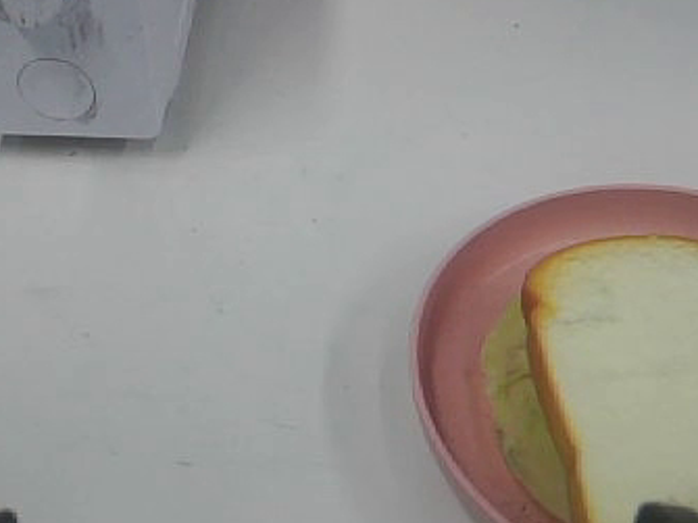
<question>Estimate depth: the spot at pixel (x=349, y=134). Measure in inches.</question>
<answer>About 21.7 inches</answer>
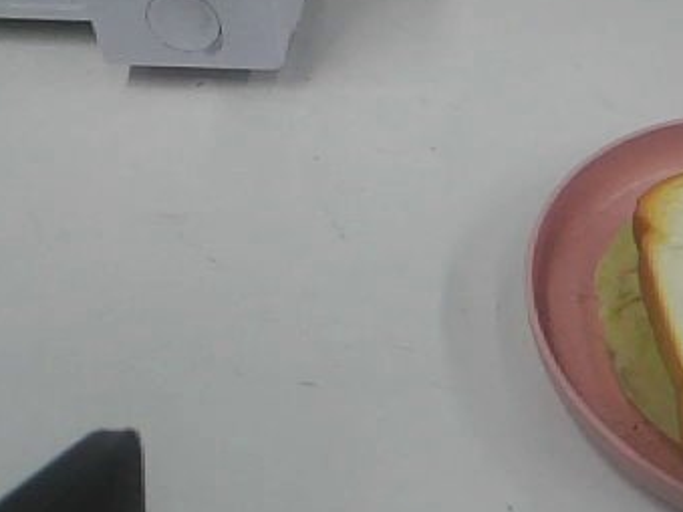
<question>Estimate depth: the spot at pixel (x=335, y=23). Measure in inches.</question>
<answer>About 22.5 inches</answer>
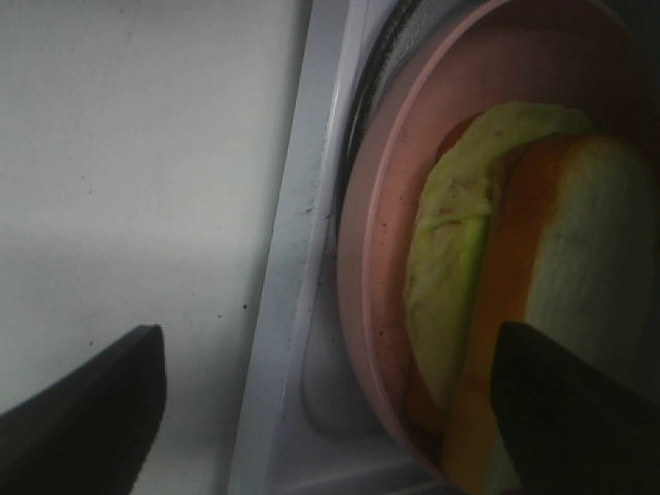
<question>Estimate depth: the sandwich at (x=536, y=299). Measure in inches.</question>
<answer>About 7.2 inches</answer>
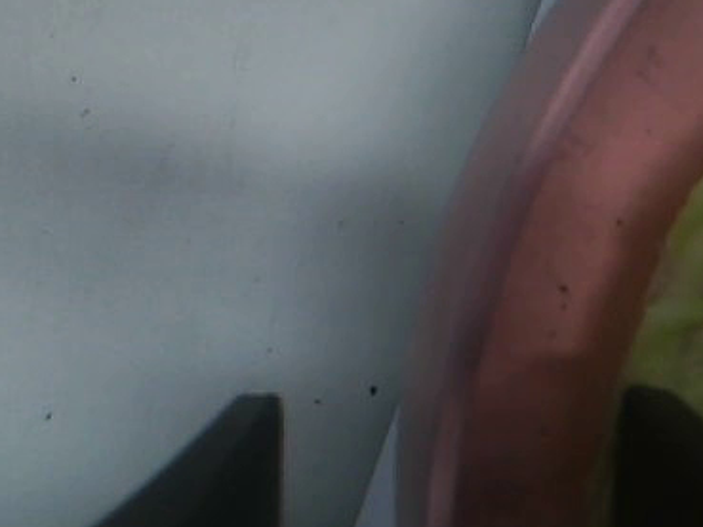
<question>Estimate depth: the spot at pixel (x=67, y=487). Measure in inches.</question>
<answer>About 7.9 inches</answer>
